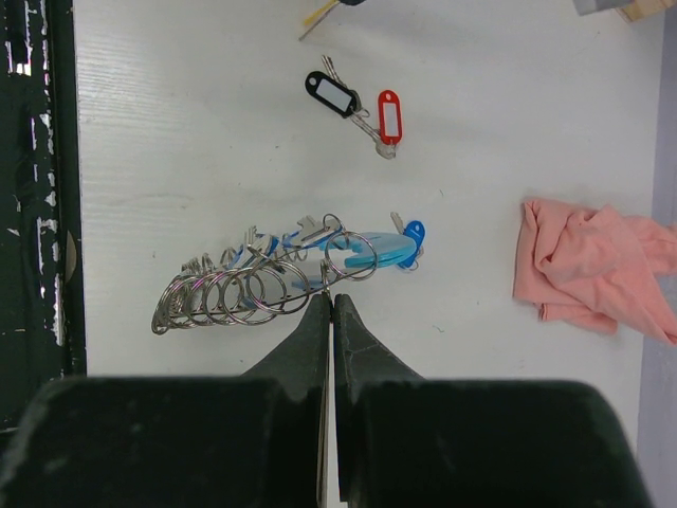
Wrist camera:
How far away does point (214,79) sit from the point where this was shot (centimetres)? About 30.1 centimetres
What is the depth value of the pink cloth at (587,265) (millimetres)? About 430 millimetres
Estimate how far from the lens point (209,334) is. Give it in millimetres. About 313 millimetres
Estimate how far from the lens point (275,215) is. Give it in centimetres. About 32.9 centimetres
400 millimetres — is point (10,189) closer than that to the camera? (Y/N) Y
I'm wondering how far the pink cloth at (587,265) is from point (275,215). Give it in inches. About 13.0 inches
